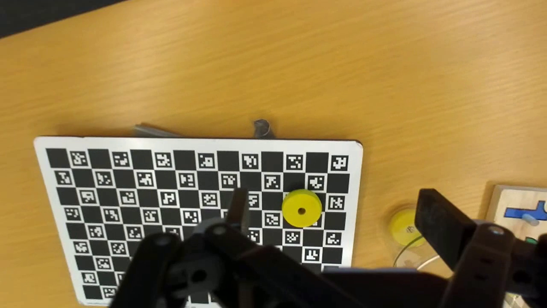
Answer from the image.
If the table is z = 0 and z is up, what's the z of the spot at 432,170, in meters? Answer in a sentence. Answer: Its height is 0.000 m.
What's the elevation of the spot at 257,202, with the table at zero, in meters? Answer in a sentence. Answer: It's 0.017 m up.
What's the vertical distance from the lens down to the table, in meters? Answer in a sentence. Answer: The camera is at 0.289 m.
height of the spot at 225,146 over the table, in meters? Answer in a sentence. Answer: Its height is 0.021 m.
